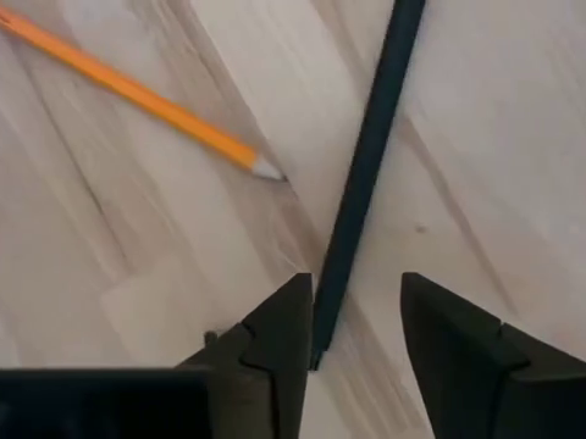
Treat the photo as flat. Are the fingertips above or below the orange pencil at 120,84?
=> below
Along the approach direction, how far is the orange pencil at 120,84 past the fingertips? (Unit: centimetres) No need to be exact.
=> 6
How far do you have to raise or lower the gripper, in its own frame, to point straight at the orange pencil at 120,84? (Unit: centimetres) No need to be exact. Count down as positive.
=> -5
